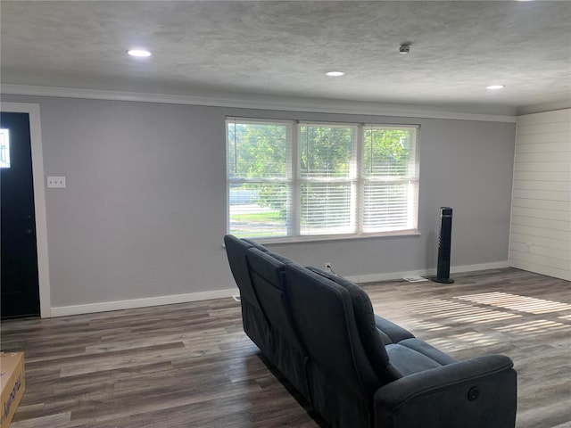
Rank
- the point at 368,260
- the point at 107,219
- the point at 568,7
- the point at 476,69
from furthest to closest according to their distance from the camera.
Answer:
the point at 368,260, the point at 107,219, the point at 476,69, the point at 568,7

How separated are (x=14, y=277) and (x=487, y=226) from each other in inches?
241

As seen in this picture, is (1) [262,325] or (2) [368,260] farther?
(2) [368,260]

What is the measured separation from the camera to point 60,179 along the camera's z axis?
4129 mm

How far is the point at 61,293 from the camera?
13.9 feet

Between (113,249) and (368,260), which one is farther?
(368,260)

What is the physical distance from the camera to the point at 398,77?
3.93m

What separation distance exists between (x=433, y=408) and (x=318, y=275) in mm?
756

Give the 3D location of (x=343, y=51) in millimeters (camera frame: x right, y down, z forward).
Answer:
(423, -1198, 3066)

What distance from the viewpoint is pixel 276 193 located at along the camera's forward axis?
5.07 meters

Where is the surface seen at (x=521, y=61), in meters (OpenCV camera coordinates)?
(1.93, -1.24, 3.40)

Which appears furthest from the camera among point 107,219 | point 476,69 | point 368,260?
point 368,260

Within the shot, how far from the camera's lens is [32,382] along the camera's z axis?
287 cm

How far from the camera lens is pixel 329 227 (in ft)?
17.7

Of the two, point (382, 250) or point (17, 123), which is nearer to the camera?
point (17, 123)

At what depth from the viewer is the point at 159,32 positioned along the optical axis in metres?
2.63

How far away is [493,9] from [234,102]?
2.96 meters

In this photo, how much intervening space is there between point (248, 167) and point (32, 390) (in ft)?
9.84

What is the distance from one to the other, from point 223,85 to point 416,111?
8.97 ft

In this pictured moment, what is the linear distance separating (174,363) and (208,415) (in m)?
0.78

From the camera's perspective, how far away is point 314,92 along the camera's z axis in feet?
15.4

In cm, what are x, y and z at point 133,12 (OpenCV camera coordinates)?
(-84, -111, 230)

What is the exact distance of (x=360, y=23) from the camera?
2.49 metres
